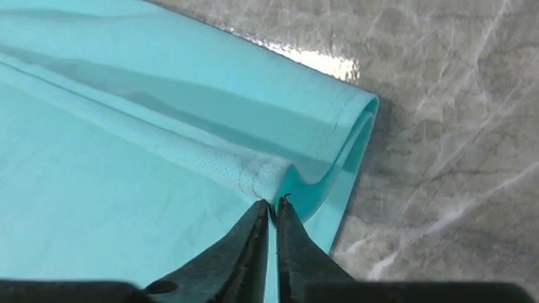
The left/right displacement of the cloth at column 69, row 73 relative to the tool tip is 13cm left.
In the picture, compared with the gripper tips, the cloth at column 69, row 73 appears higher.
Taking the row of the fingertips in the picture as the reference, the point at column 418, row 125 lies above it.
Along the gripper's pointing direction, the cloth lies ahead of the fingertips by 12cm.
